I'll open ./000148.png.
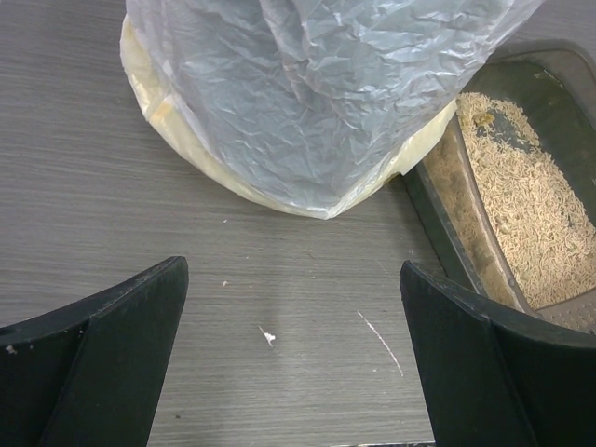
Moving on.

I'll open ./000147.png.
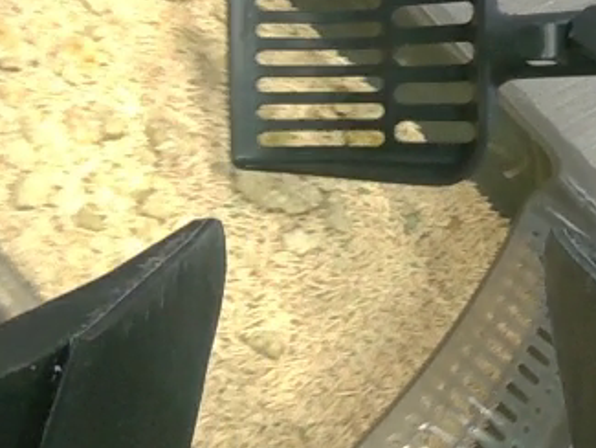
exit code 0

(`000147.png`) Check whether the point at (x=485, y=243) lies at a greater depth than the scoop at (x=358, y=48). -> yes
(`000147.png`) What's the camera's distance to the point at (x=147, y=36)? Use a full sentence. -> Relative to the camera, the point at (x=147, y=36) sits at a depth of 36.6 centimeters.
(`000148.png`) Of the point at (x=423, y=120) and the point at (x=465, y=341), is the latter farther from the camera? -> no
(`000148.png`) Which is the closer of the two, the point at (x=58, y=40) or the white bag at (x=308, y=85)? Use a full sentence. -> For the point at (x=58, y=40) versus the white bag at (x=308, y=85), closer to the camera is the white bag at (x=308, y=85).
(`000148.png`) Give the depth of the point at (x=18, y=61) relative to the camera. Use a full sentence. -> Looking through the camera, the point at (x=18, y=61) is about 38.7 centimeters away.
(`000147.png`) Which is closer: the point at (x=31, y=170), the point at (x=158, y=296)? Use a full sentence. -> In the comparison between the point at (x=31, y=170) and the point at (x=158, y=296), the closer to the camera is the point at (x=158, y=296).
